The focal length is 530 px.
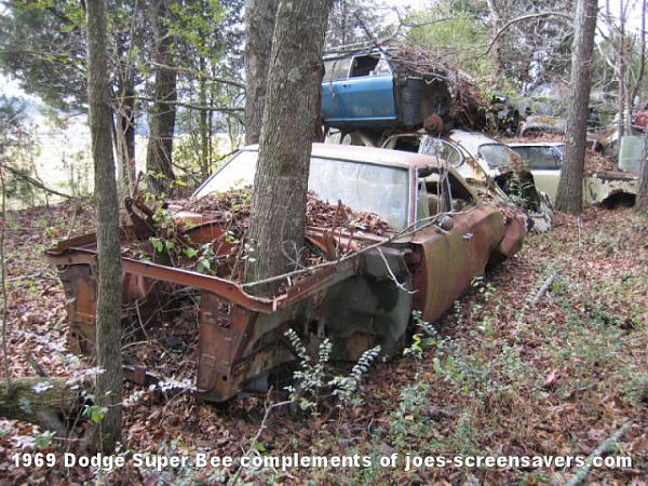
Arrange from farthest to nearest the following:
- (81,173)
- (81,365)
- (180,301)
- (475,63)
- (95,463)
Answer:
1. (475,63)
2. (81,173)
3. (180,301)
4. (81,365)
5. (95,463)

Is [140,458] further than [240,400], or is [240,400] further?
[240,400]

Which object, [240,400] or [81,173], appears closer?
[240,400]

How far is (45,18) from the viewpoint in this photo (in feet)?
35.5

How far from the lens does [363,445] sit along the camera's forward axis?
3289mm

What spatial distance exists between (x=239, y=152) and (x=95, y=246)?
2196 mm

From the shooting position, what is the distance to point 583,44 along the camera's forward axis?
412 inches

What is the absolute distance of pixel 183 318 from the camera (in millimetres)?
4113

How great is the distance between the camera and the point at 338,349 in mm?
4137

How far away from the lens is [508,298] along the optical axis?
19.7ft

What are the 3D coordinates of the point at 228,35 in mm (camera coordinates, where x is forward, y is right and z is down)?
(13516, -2423, -5270)

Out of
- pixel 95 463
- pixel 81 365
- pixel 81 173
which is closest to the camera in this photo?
pixel 95 463

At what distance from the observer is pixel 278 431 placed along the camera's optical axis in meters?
3.50

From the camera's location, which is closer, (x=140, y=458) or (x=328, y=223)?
(x=140, y=458)

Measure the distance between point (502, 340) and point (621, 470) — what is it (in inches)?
58.9

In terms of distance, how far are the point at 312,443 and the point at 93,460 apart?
1.29 m

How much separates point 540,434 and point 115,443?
255cm

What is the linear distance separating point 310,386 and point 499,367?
1561 millimetres

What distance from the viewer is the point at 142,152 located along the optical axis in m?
12.6

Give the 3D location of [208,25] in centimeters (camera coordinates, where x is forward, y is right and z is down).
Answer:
(946, -204, -386)

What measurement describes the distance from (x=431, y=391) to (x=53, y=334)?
3430mm

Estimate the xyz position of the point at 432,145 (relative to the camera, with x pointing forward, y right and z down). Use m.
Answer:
(8.86, 1.80, -1.62)

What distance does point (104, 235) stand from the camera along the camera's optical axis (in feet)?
8.95
